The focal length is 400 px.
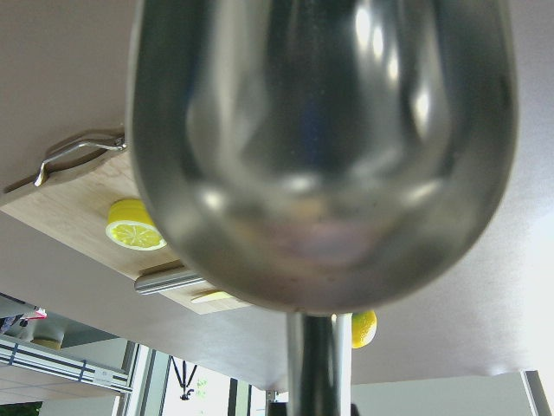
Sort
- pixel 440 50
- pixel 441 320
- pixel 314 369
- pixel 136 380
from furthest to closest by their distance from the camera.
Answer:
pixel 136 380 > pixel 441 320 > pixel 440 50 > pixel 314 369

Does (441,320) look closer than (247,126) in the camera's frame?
No

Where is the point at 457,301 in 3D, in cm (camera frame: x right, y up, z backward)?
(26.7, -14.0, -59.6)

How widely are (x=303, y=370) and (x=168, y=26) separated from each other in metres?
0.098

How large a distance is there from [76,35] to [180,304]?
0.464m

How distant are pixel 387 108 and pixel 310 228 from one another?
0.042m

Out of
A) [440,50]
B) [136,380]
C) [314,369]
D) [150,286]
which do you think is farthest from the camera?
[136,380]

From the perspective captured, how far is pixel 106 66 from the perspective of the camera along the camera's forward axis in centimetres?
27.4

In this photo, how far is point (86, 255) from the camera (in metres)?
0.466

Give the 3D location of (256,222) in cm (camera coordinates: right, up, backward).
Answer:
(-0.6, -0.4, -10.6)

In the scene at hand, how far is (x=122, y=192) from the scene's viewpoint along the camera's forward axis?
0.366m

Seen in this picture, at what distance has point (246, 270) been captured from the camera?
106mm

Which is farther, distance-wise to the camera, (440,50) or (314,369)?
(440,50)

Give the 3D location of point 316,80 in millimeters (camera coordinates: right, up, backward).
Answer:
(11, 35, -112)

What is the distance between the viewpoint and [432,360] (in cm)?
87.7

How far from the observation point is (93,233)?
42.5 centimetres

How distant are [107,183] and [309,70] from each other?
291 mm

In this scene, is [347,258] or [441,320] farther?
[441,320]

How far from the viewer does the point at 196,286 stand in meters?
0.532

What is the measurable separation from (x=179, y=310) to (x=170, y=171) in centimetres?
59.4

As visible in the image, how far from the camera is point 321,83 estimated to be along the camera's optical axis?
112 mm

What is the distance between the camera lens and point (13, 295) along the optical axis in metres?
0.616

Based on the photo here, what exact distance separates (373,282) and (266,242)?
3.3 centimetres
